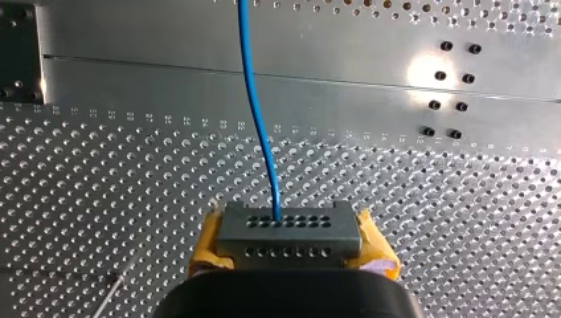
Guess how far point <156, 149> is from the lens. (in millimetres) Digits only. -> 446
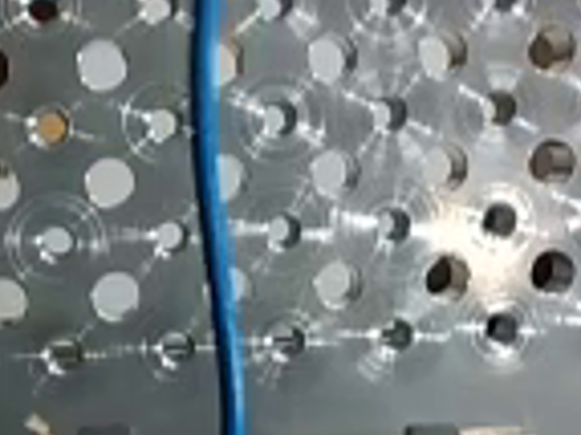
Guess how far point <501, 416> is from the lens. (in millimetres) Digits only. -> 227
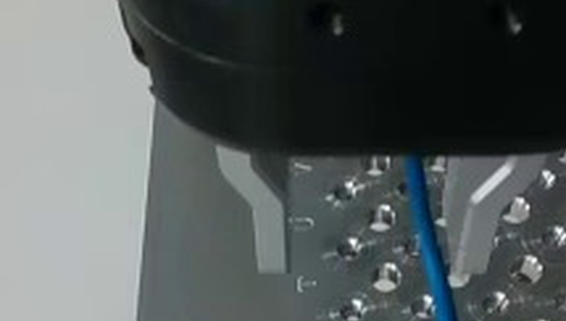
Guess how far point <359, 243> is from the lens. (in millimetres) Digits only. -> 236
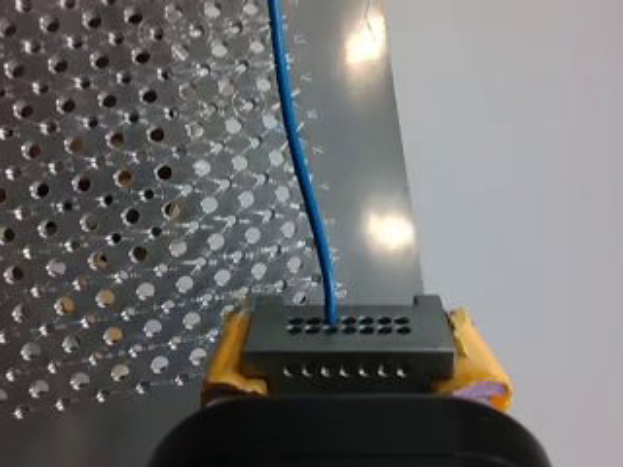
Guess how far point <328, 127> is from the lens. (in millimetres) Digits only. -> 325
